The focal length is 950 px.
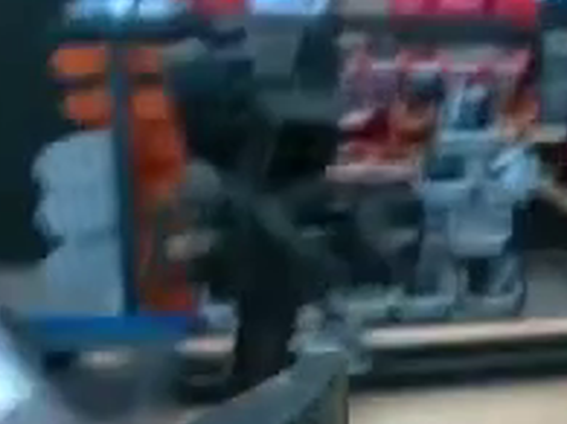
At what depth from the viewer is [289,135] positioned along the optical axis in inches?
23.27

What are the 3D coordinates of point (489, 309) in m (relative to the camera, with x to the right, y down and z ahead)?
(0.539, 0.255, 2.405)

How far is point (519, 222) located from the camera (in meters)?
2.412

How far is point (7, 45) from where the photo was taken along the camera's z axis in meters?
4.712

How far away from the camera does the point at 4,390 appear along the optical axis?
639 millimetres

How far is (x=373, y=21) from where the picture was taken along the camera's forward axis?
2.364m

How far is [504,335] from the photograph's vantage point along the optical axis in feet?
2.773

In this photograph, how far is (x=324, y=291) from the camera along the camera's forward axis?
0.533 metres

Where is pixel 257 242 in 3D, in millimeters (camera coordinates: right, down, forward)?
(-12, 18, 565)

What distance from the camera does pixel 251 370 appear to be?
768mm

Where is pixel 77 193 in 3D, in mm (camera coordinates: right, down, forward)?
(-575, -53, 2982)

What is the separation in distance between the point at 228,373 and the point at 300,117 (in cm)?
27.8

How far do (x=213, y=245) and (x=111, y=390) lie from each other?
7.34 inches

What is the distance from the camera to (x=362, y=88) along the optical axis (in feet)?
7.958
